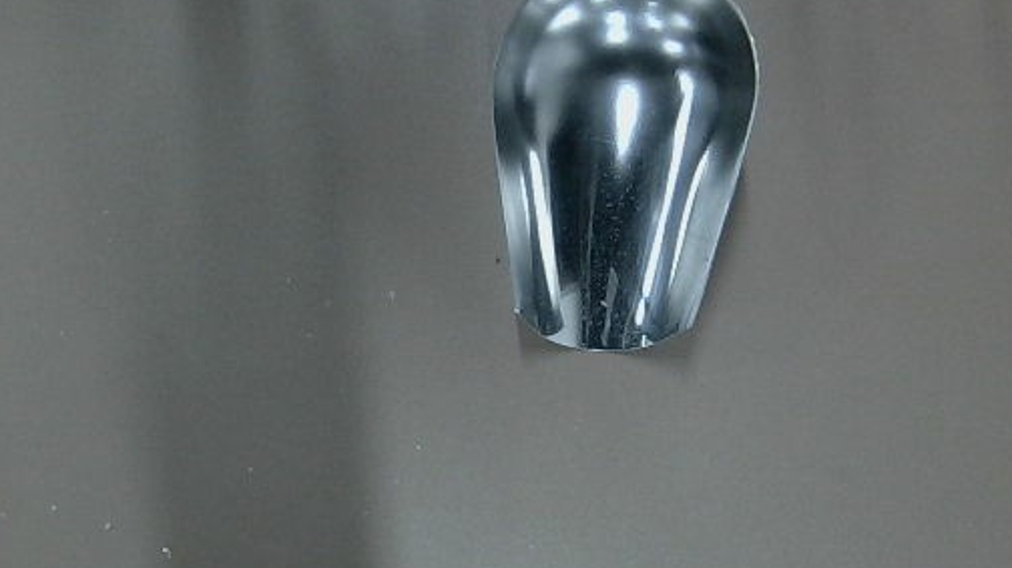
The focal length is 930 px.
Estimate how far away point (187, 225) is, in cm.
38.5
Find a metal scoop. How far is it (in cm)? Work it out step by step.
Pixel: (627, 199)
Edges: (494, 104), (755, 104)
Size in pixels = 755 - 494 = 261 px
True size ≈ 9.4 cm
Depth = focal length × true size / size in pixels = 930 × 9.4 / 261 = 33.5 cm
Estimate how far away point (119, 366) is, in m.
0.386
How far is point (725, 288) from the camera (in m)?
0.371
